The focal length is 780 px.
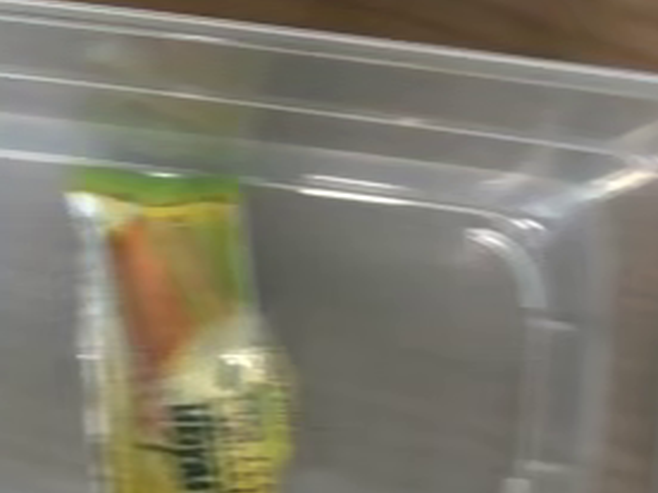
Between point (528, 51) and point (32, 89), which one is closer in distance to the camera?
point (32, 89)

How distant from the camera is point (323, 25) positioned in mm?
271

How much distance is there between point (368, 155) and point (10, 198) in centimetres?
11.9

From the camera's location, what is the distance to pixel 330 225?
260 mm

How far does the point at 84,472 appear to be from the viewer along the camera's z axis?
0.236 meters

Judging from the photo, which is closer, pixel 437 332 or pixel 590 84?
pixel 437 332

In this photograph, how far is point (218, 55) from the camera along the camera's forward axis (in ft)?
0.865

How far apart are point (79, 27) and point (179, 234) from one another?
87 millimetres

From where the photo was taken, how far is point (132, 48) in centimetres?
25.9

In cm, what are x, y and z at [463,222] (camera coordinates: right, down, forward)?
(4.4, -0.7, 26.6)

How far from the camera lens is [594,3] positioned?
0.284 meters

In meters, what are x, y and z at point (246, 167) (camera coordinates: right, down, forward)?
(-0.028, -0.026, 0.259)

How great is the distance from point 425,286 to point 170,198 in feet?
0.294

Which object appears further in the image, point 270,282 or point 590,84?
point 590,84

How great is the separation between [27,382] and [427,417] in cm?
13.0

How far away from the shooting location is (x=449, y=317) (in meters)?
0.260

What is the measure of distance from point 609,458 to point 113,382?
16.5 cm

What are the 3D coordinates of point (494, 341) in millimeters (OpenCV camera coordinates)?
(54, 32, 261)

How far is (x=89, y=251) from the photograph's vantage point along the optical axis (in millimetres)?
216

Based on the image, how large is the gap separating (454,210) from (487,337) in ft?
0.142

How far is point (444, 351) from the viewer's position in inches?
10.15
